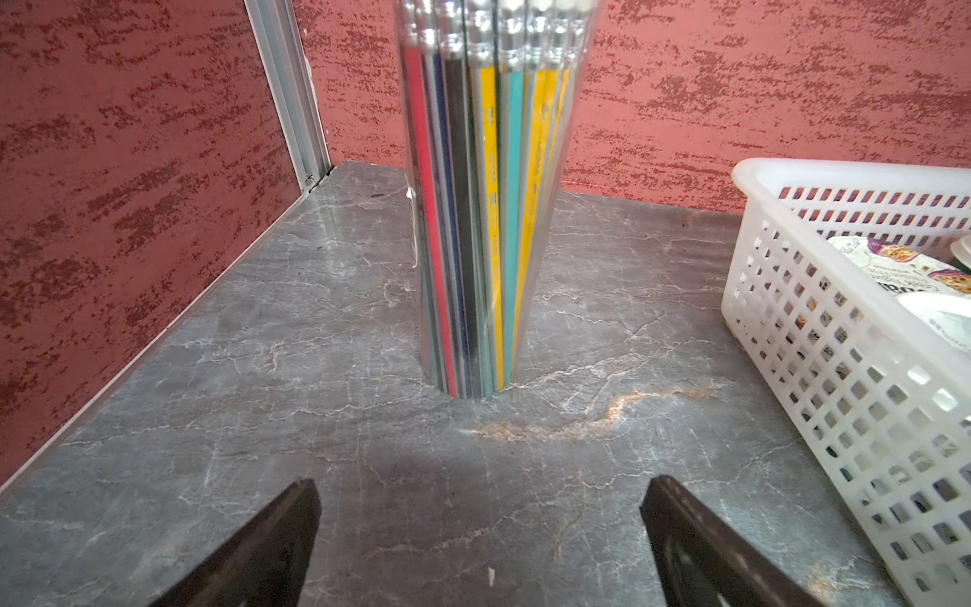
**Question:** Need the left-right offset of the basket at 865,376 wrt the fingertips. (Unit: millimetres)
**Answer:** 185 millimetres right.

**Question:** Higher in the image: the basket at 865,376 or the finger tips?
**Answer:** The basket at 865,376.

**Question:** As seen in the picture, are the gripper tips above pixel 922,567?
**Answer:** Yes.

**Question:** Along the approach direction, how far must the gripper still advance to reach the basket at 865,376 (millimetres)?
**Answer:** 68 millimetres.

